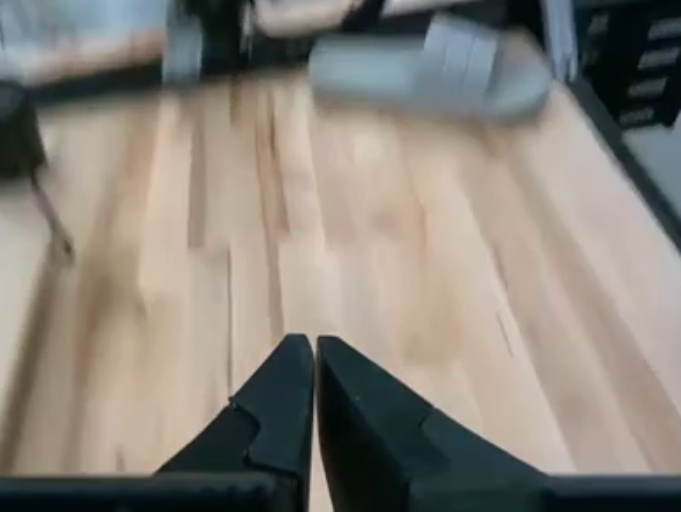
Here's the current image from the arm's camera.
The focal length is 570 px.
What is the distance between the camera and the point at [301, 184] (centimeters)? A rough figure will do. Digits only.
58
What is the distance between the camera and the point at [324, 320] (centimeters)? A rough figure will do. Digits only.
47
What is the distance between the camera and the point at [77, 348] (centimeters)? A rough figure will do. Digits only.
46
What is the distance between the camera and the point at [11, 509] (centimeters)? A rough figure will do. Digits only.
3
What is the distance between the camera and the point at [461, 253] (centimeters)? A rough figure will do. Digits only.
51
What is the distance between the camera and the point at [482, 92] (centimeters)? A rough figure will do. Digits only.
59
